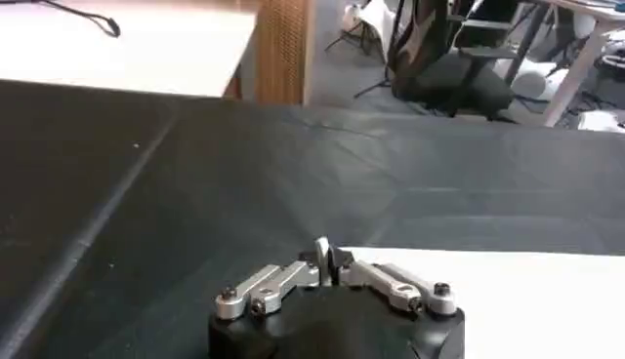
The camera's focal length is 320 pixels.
| estimated 3D distance, the point at (x=379, y=149) to the T-shirt at pixel (x=509, y=292) | 166 millimeters |
| depth at the T-shirt at pixel (x=509, y=292) | 213 millimeters |
| the point at (x=334, y=162) distance from lens | 305 millimeters |
| farther object (the point at (x=44, y=228) | the point at (x=379, y=149)) | the point at (x=379, y=149) |
| the point at (x=123, y=312) z distance from camera | 185 millimeters |
